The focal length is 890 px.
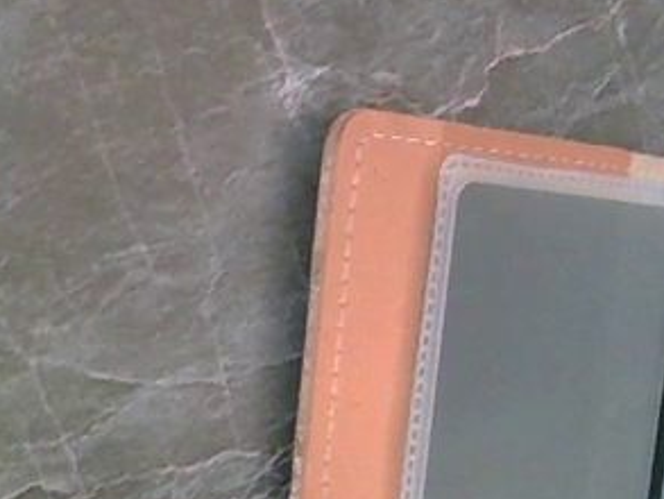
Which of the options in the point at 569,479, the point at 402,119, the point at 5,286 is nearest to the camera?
the point at 5,286

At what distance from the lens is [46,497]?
3.93 inches

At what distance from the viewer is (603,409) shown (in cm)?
14.1

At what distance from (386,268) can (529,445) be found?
0.038 meters

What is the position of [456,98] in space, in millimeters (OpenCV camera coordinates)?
(18, -21, 131)

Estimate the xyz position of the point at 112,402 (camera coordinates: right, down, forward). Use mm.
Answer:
(-26, 18, 104)

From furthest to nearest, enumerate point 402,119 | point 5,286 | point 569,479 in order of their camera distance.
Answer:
1. point 569,479
2. point 402,119
3. point 5,286

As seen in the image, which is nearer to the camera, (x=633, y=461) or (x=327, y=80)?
(x=327, y=80)

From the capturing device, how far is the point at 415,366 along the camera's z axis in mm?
120

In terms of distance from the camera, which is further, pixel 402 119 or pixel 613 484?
pixel 613 484

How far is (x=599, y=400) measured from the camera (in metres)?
0.140

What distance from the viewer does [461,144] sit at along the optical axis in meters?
0.122

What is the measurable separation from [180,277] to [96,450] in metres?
0.023

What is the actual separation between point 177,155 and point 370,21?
3.3 centimetres

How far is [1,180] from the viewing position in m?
0.095

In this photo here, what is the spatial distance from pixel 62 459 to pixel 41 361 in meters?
0.012

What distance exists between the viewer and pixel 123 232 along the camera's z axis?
103 mm

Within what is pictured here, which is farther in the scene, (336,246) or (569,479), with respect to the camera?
(569,479)

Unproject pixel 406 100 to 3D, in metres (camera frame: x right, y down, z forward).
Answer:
(0.010, -0.020, 0.126)

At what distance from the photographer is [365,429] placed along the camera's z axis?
0.116 metres

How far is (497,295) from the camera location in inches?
4.97

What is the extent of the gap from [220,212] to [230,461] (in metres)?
0.032
